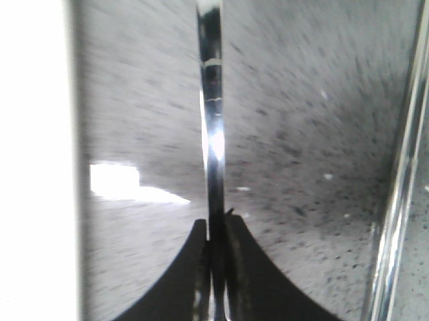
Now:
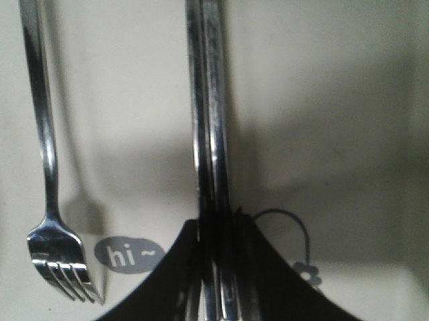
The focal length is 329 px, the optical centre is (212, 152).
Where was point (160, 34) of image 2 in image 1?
out of view
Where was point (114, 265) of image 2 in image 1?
out of view
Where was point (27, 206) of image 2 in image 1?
out of view
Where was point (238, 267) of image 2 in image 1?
on the gripper
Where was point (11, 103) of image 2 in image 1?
out of view
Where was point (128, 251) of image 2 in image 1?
out of view
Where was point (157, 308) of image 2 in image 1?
on the gripper
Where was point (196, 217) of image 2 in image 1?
on the gripper
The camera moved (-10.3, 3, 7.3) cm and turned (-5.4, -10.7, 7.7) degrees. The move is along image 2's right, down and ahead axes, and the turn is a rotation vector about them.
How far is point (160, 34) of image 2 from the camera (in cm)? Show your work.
Match in image 1: out of view, so can't triangulate
Estimated depth ≈ 11.3 cm
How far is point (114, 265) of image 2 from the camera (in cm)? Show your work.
Match in image 1: out of view, so can't triangulate
Estimated depth ≈ 14.4 cm
